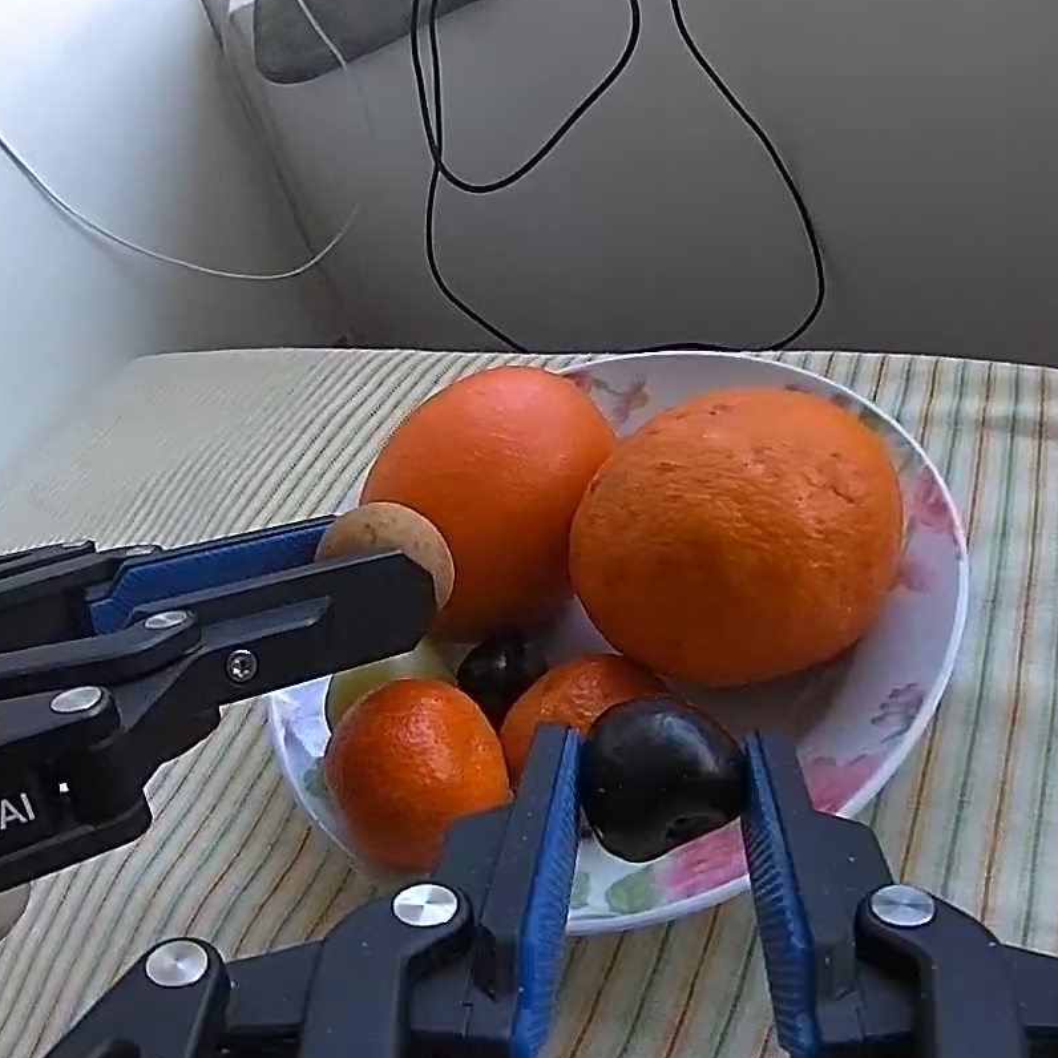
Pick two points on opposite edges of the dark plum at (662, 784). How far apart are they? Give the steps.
Actual size ≈ 2.3 cm
Endpoints: (623, 703), (690, 841)
Size in the image = sqrt((690 - 623)^2 + (841 - 703)^2) = 153 px
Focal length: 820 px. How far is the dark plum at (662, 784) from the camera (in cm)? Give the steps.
Distance from the camera = focal length * actual size / size in the image = 820 * 2.3 / 153 = 12.3 cm
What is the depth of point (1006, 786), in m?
0.168
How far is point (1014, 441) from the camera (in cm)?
24.2
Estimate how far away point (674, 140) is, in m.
0.453
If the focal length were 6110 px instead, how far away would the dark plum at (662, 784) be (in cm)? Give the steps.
Distance from the camera = focal length * actual size / size in the image = 6110 * 2.3 / 153 = 91.8 cm
